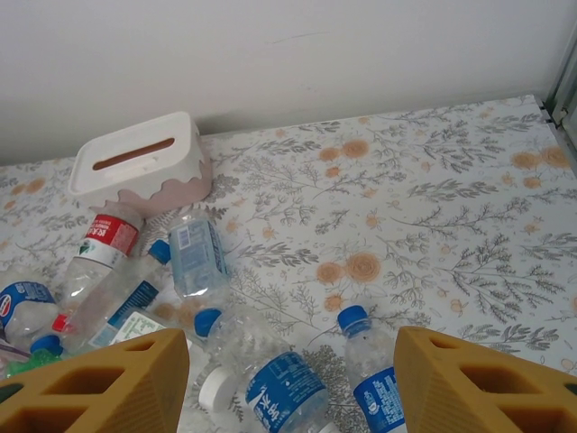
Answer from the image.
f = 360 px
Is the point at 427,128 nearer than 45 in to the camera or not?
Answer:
yes
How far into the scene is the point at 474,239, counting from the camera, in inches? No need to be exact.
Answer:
16 in
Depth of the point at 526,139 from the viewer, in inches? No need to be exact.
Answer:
19 in
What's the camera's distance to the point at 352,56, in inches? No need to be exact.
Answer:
22 in
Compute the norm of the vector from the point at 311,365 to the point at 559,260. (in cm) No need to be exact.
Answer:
28 cm
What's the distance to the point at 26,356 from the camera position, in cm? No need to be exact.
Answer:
41 cm
